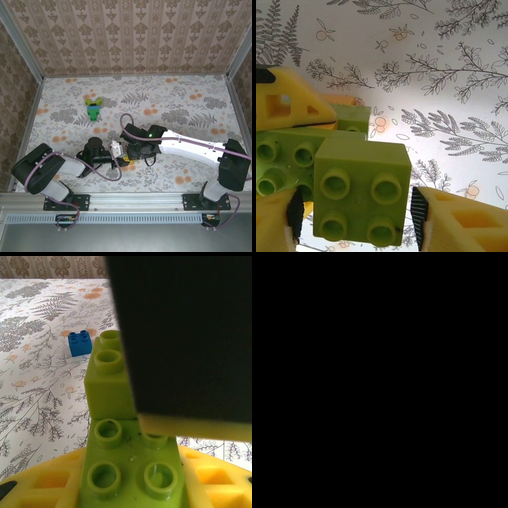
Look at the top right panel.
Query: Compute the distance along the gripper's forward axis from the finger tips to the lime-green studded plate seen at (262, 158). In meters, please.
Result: 0.008m.
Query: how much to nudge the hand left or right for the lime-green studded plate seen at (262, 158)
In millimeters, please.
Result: Left: 39mm.
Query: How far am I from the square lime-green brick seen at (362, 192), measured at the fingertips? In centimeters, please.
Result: 1.7cm.
